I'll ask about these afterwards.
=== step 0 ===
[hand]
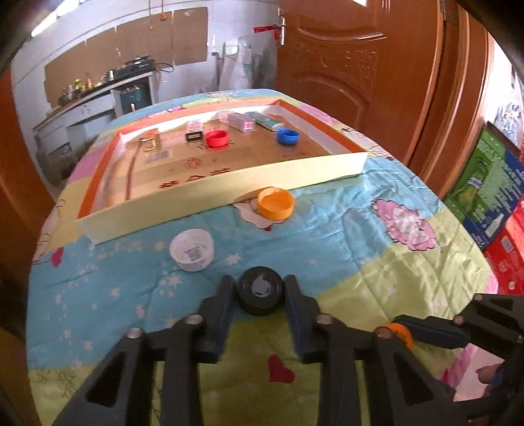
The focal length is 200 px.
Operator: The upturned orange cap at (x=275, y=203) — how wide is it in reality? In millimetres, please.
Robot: 33
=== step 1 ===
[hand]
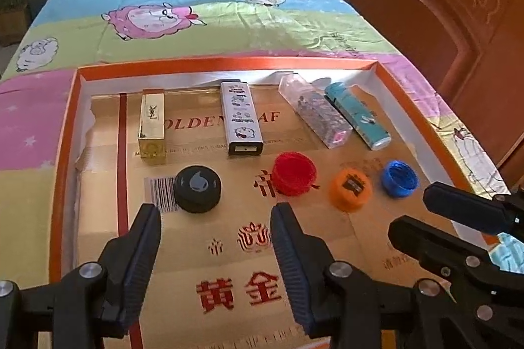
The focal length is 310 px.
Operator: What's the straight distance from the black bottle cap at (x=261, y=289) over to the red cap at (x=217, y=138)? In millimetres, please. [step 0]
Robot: 207
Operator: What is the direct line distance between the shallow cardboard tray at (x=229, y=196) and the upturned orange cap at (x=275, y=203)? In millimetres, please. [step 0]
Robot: 39
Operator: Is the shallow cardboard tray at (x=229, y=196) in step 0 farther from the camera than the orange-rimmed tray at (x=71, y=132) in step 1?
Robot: No
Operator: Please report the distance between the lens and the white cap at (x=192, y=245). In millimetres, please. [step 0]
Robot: 134
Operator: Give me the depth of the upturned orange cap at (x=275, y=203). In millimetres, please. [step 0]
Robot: 167
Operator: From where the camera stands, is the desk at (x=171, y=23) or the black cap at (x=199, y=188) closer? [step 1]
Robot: black cap
